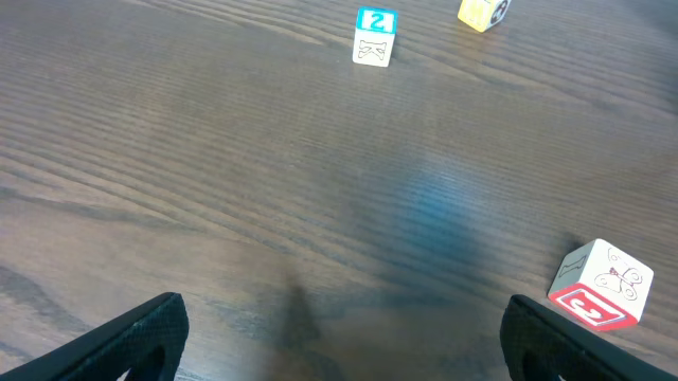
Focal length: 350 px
In order to align with the block at <599, 290>, should the arm translate left or right?
[A] left [B] right
[B]
Is the cube at <479, 19> found on the right side of the jaws from the camera's view?
[A] Yes [B] No
[A]
Robot, how far forward along the approach axis is the block at <599, 290> from your fingertips?
[A] 1.2 inches [B] 2.1 inches
[B]
Self-check: in my camera frame, up or down to aim at the cube at <479, 19>?
[A] up [B] down
[A]
In the approach direction, what's the distance between the fingertips and the cube at <479, 19>?
[A] 4.9 inches [B] 2.3 inches [C] 10.6 inches
[C]
